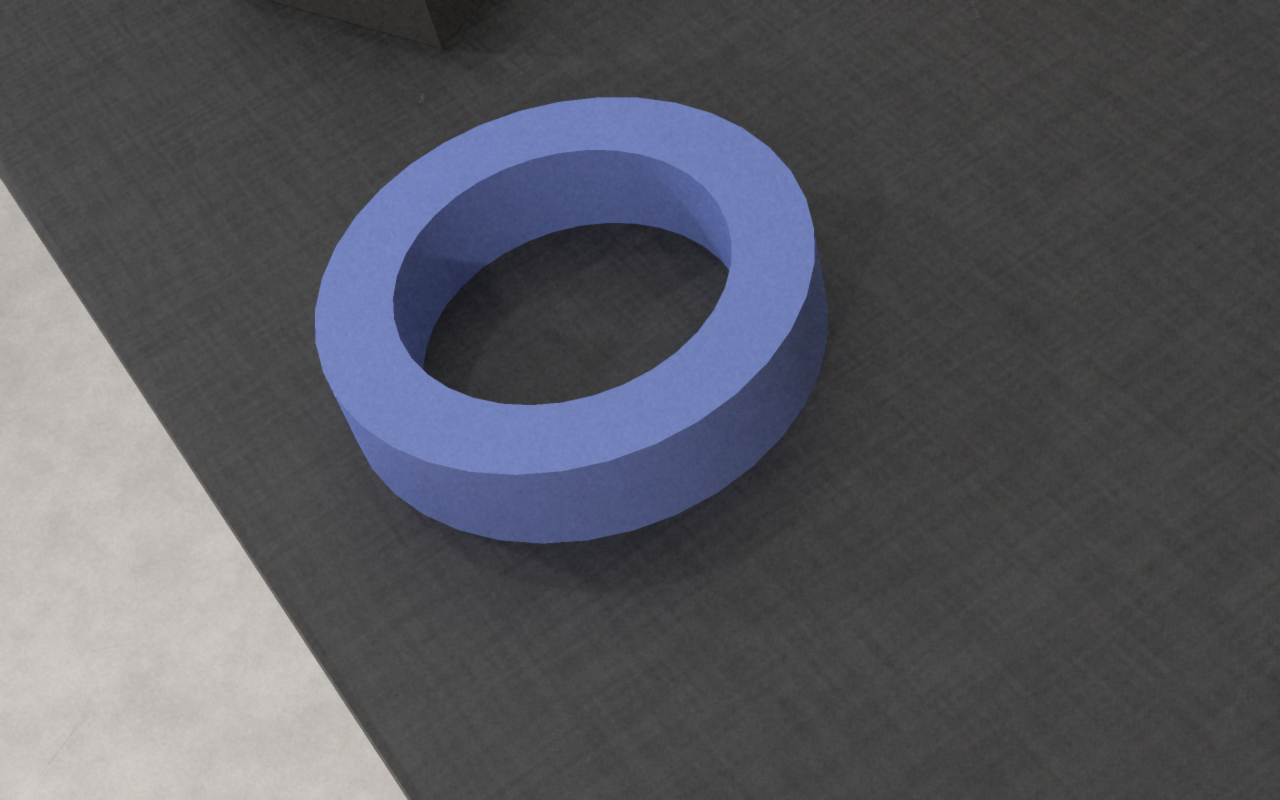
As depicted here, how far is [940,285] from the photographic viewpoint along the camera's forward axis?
0.423m

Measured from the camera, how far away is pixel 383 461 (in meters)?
0.404

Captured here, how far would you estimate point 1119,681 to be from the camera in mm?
352

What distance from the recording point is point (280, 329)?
1.492ft

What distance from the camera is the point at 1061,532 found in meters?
0.375

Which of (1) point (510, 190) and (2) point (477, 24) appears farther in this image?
(2) point (477, 24)

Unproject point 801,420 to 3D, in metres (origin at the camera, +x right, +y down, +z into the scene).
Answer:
(0.035, 0.004, 0.406)

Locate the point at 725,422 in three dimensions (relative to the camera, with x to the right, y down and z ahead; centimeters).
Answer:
(1.7, 0.5, 38.6)

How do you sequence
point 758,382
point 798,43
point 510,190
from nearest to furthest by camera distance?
1. point 758,382
2. point 510,190
3. point 798,43

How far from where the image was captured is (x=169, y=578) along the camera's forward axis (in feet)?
5.036

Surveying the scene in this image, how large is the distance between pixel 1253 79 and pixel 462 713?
236mm

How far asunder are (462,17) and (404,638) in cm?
19.7

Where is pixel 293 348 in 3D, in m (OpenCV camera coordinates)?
(-0.082, -0.012, 0.450)

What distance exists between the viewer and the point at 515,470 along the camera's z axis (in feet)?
1.250

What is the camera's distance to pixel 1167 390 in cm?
39.2

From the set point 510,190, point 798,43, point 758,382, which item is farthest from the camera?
point 798,43

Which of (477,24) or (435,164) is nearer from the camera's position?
(435,164)

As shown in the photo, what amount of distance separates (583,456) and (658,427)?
0.053 feet

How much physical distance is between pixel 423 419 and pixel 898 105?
0.149 m

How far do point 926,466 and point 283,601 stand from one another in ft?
0.456

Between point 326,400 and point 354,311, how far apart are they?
28mm

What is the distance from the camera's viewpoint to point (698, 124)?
0.436m
